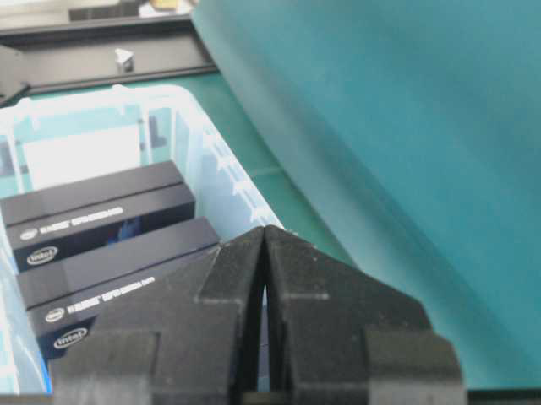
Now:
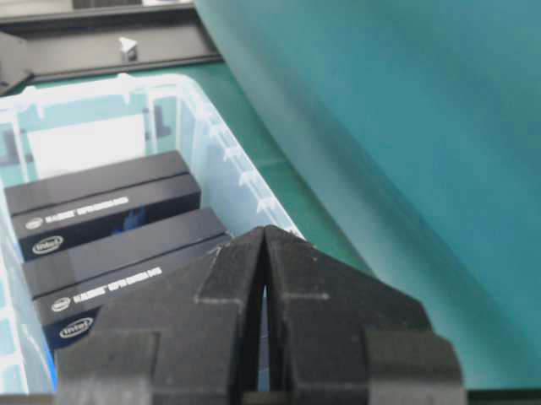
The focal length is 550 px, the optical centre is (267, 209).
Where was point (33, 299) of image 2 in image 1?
[27, 309]
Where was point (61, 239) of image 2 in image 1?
[55, 249]
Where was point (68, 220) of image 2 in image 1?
[63, 231]
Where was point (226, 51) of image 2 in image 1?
[221, 61]
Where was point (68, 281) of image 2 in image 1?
[61, 292]
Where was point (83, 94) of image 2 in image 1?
[77, 105]
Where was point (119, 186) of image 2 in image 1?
[113, 196]
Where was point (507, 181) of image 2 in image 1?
[499, 189]
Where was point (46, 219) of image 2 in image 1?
[40, 230]
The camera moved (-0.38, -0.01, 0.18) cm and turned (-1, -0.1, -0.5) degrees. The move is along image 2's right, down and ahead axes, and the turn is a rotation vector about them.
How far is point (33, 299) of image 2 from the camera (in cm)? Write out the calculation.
Same point in image 1: (27, 309)
Lens distortion: small
Without the rotation = (27, 309) rotated by (1, 0.1, 0.5) degrees = (28, 297)
Shift in x = 28 − 33 = -5 px, too small to triangulate
Depth ≈ 34.6 cm
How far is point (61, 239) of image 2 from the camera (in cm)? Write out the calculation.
Same point in image 1: (55, 249)
Lens distortion: small
Without the rotation = (55, 249) rotated by (1, 0.1, 0.5) degrees = (56, 237)
Shift in x = 56 − 61 = -5 px, too small to triangulate
Depth ≈ 39.4 cm
